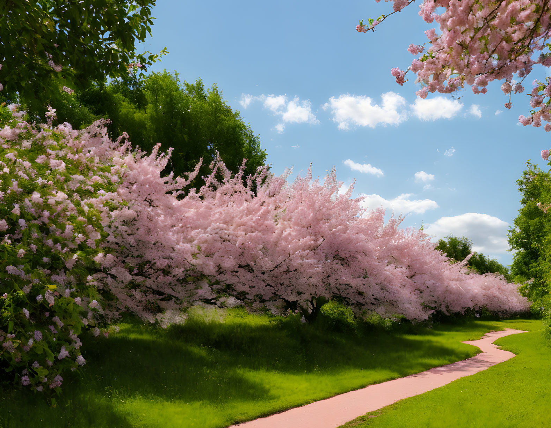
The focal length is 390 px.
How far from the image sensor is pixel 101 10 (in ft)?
31.7

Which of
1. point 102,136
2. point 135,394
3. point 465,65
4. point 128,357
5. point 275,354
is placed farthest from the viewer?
point 102,136

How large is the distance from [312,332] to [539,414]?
918 cm

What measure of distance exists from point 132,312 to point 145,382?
4.70 m

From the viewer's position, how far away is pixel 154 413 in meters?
7.80

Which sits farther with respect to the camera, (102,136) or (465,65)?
(102,136)

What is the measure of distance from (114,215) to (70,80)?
4.03 m

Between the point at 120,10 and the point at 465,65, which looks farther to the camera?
the point at 120,10

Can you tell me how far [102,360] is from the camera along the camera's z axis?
1048 centimetres

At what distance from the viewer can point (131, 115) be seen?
28.2m

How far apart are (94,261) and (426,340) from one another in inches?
648

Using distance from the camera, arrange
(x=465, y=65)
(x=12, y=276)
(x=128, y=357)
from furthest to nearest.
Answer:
(x=128, y=357) → (x=12, y=276) → (x=465, y=65)

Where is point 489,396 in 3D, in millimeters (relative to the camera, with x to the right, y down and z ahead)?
(5422, 4617, 9739)

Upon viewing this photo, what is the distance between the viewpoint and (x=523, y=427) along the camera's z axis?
7.65 m

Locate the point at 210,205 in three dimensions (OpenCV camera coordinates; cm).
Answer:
(-244, -31, 1455)

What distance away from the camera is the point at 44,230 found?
8349 mm

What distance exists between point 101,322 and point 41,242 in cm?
457

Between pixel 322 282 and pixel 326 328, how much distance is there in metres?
4.65

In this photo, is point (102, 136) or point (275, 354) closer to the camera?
point (275, 354)

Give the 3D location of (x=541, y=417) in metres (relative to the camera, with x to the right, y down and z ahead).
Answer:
(5.66, 4.33, 8.18)

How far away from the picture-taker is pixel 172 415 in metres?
7.79

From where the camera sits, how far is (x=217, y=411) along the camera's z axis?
8.28m

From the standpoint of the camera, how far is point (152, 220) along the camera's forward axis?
1247 centimetres
